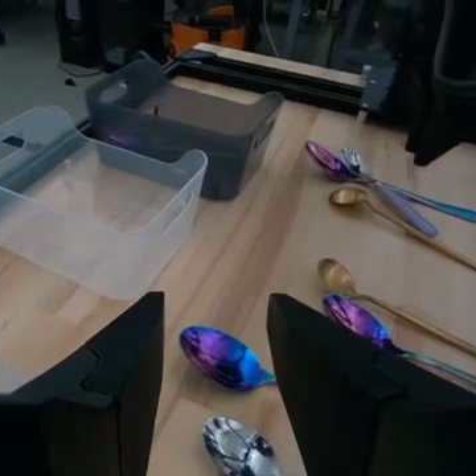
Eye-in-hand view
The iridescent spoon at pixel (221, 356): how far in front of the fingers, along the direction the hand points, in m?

0.152 metres

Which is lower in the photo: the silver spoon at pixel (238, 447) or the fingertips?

the silver spoon at pixel (238, 447)

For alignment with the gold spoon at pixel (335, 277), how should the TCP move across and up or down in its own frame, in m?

0.118 metres right / 0.097 metres down

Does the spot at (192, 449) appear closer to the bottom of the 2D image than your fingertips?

yes

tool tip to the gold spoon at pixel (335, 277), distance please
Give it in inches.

11.1 inches

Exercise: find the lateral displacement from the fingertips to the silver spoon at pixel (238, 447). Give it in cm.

2.2 centimetres right

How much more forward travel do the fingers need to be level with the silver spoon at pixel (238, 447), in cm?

10.1 centimetres

